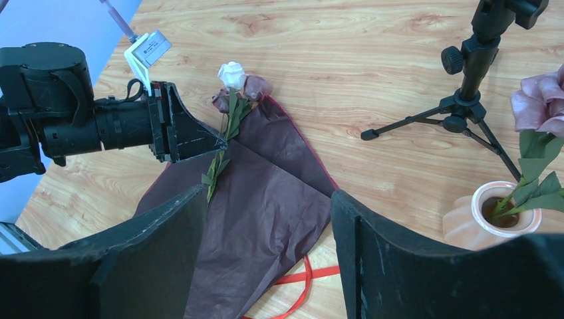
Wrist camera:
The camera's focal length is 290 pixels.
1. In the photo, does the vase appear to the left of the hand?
no
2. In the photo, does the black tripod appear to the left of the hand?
no
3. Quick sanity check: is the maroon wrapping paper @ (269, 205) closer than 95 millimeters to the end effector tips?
no
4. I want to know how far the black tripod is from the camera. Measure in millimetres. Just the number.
220
